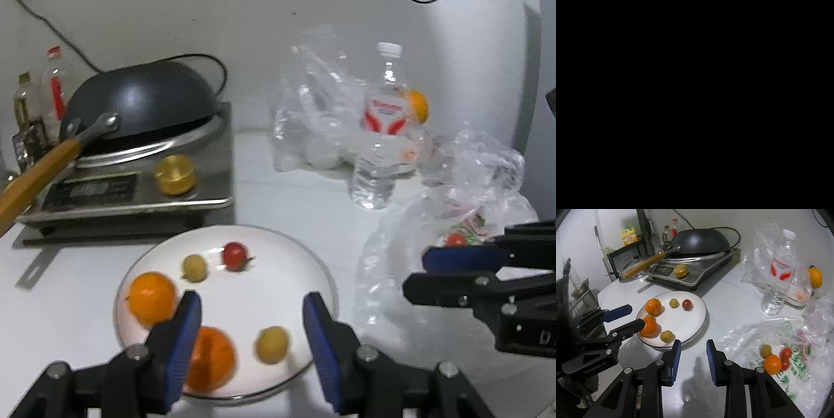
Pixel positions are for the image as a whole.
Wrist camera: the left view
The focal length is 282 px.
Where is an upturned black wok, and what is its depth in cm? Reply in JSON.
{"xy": [142, 98], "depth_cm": 35.2}
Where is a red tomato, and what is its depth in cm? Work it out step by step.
Location: (235, 255)
Endpoints: (221, 256), (250, 256)
Apparent size = 250 − 221 = 29 px
Real size ≈ 2.6 cm
Depth = focal length × real size / apparent size = 282 × 2.6 / 29 = 25.3 cm
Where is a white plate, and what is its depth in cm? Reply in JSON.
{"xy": [275, 296], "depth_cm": 24.3}
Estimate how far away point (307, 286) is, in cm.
23.8
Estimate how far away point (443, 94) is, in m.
0.579
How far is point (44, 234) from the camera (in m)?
0.323
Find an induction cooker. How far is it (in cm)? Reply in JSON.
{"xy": [178, 190], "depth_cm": 26.3}
